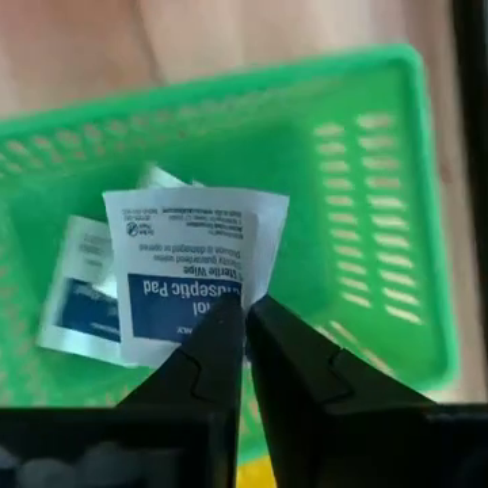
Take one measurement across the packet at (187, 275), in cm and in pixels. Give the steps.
Actual size ≈ 3.9 cm
Opposite edges: (117, 280), (270, 271)
Size in the image = √((270 - 117)² + (280 - 271)²) = 153 px
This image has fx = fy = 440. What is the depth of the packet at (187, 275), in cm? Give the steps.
Depth = focal length × actual size / size in the image = 440 × 3.9 / 153 = 11.2 cm
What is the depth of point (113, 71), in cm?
16.5
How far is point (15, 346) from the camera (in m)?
0.15
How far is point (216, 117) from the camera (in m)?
0.15
